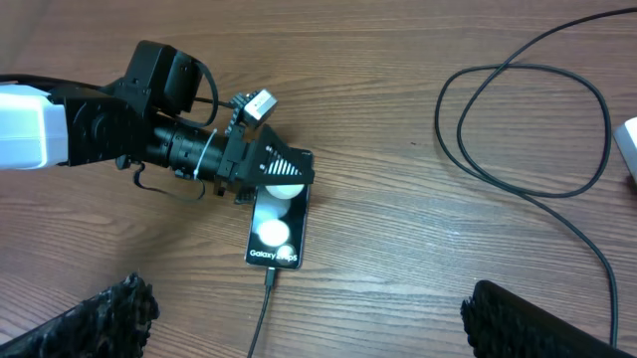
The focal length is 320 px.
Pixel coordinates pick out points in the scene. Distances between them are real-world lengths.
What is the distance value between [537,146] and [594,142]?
60mm

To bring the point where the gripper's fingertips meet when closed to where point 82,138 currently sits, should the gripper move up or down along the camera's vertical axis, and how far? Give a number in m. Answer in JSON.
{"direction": "up", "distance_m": 0.067}

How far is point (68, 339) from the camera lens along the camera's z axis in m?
0.062

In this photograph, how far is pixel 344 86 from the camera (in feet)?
1.625

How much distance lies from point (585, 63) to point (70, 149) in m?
0.589

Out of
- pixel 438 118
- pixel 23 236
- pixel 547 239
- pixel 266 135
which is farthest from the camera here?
pixel 23 236

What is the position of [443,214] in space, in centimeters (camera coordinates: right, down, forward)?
(15.7, 4.5, 39.6)

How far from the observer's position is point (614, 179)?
0.364 meters

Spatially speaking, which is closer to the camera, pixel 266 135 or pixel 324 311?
pixel 266 135

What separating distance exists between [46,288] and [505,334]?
2.096ft

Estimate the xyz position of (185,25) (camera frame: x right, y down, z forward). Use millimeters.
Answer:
(-257, -302, 635)

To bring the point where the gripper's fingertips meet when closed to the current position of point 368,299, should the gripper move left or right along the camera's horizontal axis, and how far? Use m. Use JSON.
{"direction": "right", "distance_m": 0.063}

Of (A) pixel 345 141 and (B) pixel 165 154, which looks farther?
(A) pixel 345 141

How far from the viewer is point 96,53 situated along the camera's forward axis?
0.672 meters

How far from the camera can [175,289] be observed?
1.460 ft

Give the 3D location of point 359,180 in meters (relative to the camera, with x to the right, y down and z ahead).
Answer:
(0.059, 0.004, 0.436)

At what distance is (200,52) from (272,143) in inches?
14.36

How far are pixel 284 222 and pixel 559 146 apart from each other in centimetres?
35.4

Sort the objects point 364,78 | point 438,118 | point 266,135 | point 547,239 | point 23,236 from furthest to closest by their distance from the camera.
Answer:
point 23,236 → point 364,78 → point 438,118 → point 547,239 → point 266,135

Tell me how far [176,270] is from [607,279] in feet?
1.693

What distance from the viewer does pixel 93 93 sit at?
0.279m

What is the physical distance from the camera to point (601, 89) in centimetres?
40.2

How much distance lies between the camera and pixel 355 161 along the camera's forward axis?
44.7 cm

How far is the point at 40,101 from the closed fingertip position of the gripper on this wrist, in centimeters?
26.4

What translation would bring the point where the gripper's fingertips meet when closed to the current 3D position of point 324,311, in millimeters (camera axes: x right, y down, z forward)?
(11, 127, 294)

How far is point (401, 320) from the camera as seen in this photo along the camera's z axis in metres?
0.366

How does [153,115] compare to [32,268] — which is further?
[32,268]
